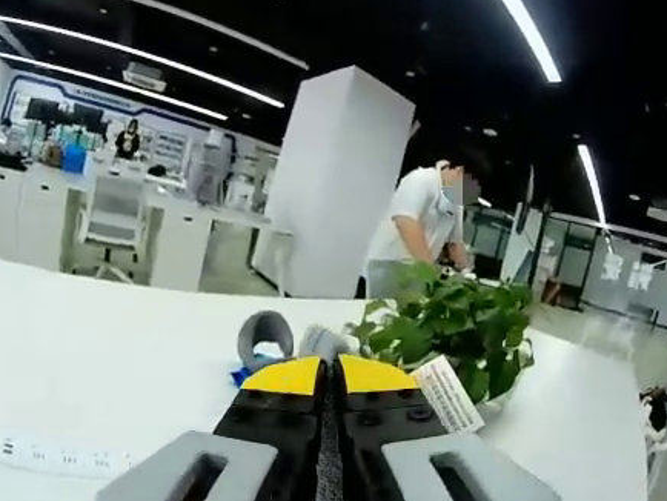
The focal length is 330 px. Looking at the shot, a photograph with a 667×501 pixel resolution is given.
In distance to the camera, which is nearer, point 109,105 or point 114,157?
point 114,157

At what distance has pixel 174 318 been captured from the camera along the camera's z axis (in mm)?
698

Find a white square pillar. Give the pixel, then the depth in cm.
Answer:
[343,182], 327.5 cm

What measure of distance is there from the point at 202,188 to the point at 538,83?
3.610 m

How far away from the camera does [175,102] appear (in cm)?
525.9

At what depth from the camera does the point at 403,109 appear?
3.586 metres

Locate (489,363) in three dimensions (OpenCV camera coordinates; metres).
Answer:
(0.275, 0.211, 0.515)

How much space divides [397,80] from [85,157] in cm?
352.7

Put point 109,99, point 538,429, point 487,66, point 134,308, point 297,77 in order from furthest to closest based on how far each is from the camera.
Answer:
point 109,99 > point 297,77 > point 487,66 > point 134,308 > point 538,429

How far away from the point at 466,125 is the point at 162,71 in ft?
17.320

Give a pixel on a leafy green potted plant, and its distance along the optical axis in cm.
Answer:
(455, 331), 53.3 cm

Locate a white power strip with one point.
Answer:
(60, 458)

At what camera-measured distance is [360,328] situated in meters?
0.652

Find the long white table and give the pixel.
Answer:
(2,358)

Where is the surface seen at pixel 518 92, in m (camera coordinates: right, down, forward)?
(1.974, -1.613, 2.750)

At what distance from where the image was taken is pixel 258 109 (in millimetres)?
5690

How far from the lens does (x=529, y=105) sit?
287.4 centimetres

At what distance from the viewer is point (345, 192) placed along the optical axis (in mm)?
3306

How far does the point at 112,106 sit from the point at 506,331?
6614 millimetres

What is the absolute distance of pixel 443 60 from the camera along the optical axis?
2722 millimetres

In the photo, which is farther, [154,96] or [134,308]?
[154,96]
